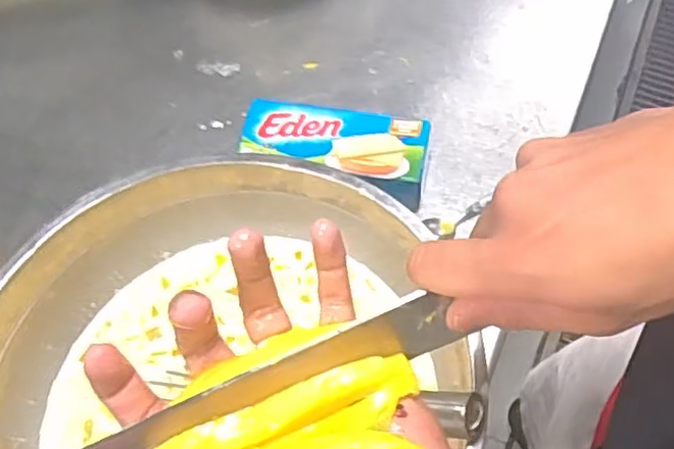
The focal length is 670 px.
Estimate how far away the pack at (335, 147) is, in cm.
58.7
